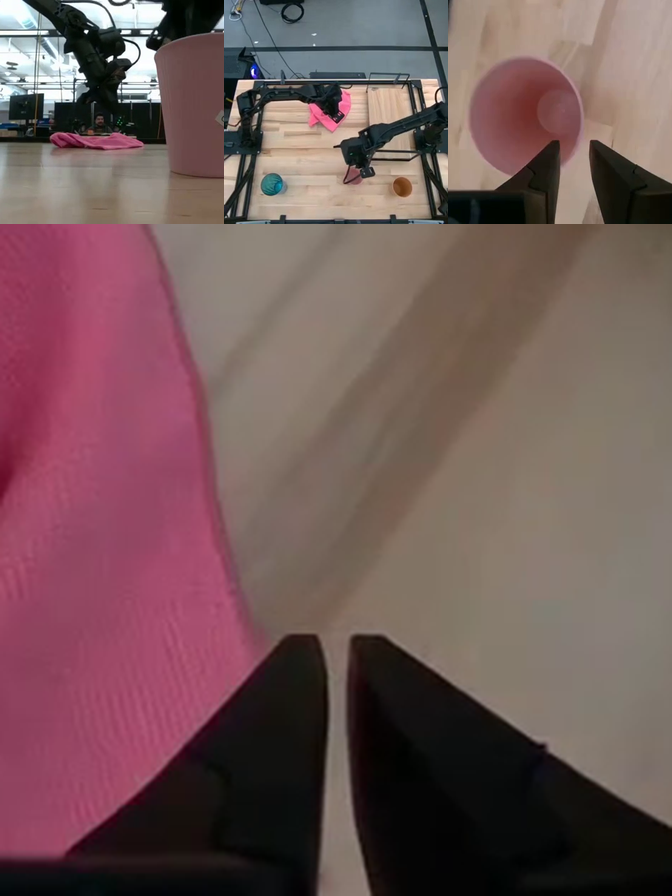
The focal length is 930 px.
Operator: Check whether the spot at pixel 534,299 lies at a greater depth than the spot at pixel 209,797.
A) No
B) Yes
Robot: B
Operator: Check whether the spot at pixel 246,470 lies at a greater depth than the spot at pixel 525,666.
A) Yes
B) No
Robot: B
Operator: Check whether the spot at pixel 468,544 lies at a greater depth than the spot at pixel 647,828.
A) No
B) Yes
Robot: B
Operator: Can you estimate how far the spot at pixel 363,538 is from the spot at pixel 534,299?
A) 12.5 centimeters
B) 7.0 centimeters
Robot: B
